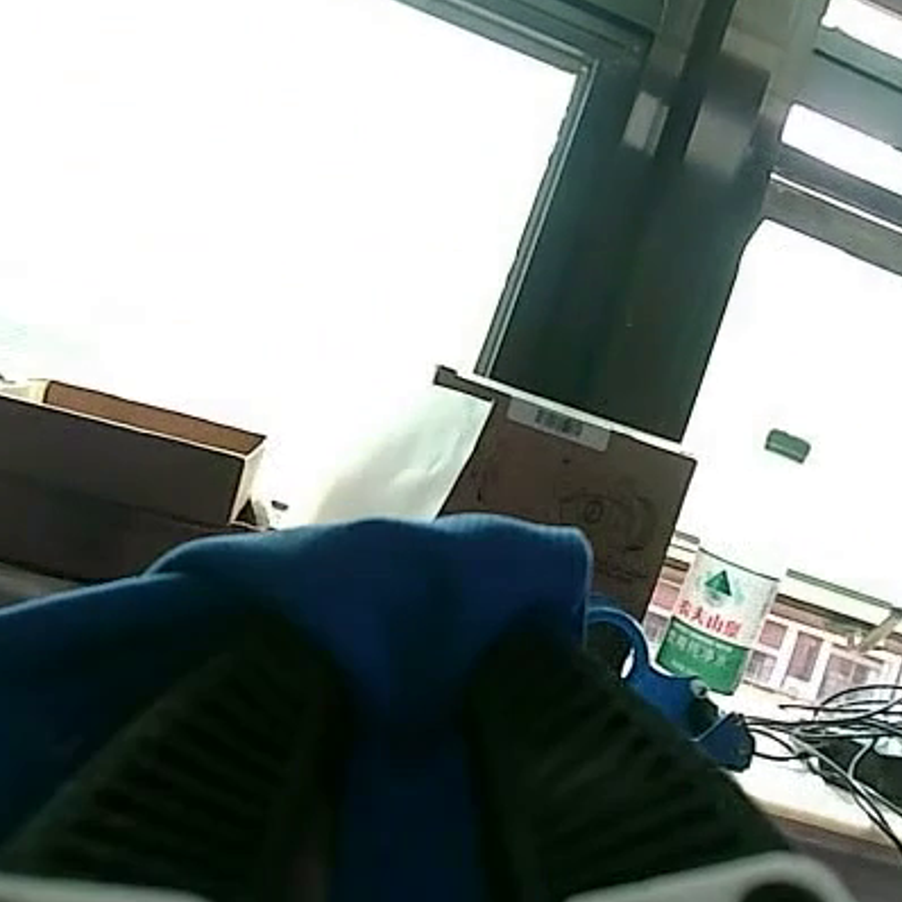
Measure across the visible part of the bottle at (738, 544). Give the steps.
Physical size: about 18.0 cm
Endpoints: (704, 683), (766, 435)
Size in pixels = sqrt((766 - 704)^2 + (683 - 435)^2) = 256 px
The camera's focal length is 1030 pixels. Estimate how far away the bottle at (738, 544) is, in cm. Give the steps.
Depth = focal length * physical size / size in pixels = 1030 * 18.0 / 256 = 72.4 cm
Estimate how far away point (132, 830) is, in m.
0.09
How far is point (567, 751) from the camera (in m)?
0.10
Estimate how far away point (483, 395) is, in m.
0.65
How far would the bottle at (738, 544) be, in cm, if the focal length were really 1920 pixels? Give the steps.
Depth = focal length * physical size / size in pixels = 1920 * 18.0 / 256 = 135.0 cm
